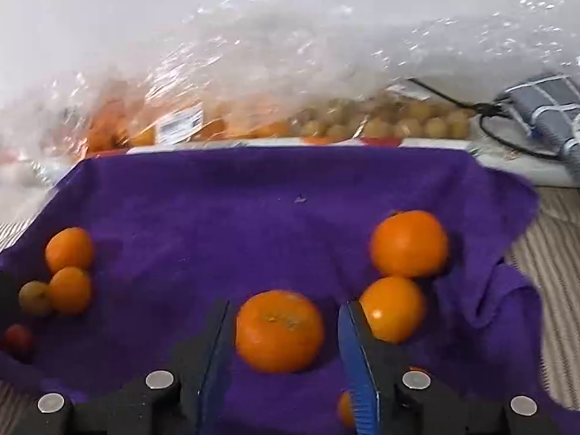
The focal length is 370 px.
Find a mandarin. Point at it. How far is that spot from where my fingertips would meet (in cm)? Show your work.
Where the fingertips would meet: at (287, 317), depth ≈ 12.9 cm
Mandarin: at (280, 330), depth ≈ 15.5 cm
Ahead = object depth - fingertip depth = 15.5 - 12.9 = 2.6 cm
Right of the fingertips ≈ -0.3 cm
Down from the fingertips ≈ 1.4 cm
Straight-line distance = √(ahead² + right² + down²) = √(2.6² + (-0.3)² + 1.4²) = 3.0 cm
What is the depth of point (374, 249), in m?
0.19
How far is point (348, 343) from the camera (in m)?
0.10
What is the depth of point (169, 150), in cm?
29.4
